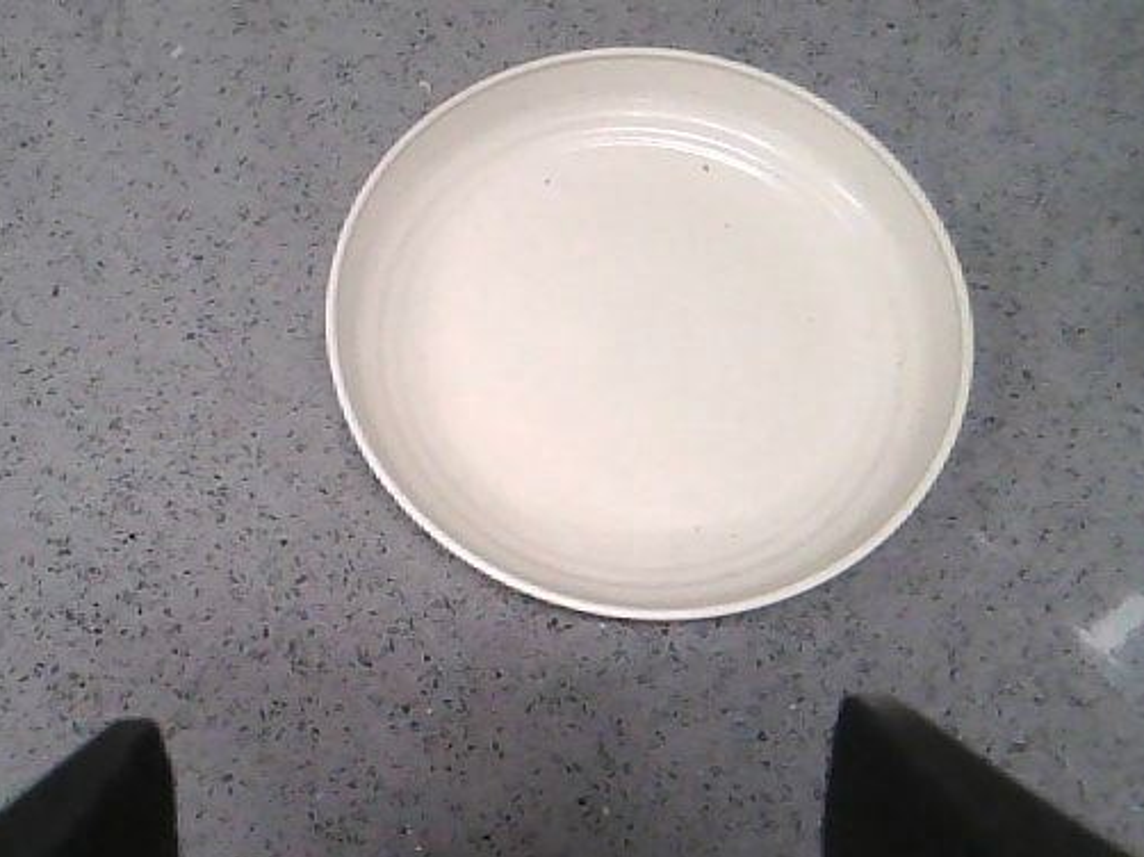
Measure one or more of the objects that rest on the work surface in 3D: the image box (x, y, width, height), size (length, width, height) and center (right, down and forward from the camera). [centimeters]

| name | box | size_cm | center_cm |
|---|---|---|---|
| white plate | [326, 50, 647, 570] | [18.9, 18.9, 2.6] | [2.2, -3.1, 36.5] |

